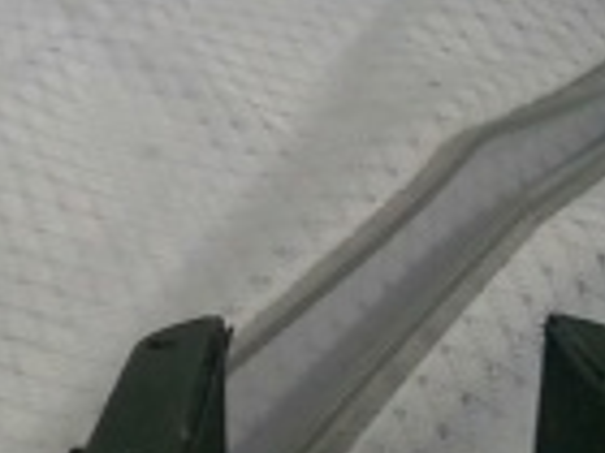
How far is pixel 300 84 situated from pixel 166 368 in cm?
12.0

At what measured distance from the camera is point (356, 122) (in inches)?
7.50

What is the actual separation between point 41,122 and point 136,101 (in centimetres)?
2.0

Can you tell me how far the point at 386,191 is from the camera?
0.18 m

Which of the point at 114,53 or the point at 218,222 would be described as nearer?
the point at 218,222

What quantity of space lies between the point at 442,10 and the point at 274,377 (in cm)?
10.6

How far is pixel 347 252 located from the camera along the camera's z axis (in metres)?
0.17

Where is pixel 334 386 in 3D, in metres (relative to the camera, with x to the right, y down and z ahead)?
(0.005, 0.026, 0.153)

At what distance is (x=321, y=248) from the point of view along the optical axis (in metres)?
0.17

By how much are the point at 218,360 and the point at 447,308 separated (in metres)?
0.07

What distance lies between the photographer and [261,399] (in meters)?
0.15

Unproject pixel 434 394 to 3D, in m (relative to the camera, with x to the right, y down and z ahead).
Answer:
(0.021, 0.027, 0.149)

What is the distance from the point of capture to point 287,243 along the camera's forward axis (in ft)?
0.56

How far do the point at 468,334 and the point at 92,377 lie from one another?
6.3 centimetres

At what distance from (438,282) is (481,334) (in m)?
0.02

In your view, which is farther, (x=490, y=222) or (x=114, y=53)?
(x=114, y=53)

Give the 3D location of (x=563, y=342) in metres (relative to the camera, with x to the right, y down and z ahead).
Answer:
(0.026, 0.012, 0.095)

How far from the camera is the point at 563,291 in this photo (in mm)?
162

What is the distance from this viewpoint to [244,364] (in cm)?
15.2

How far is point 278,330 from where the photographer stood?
0.515ft
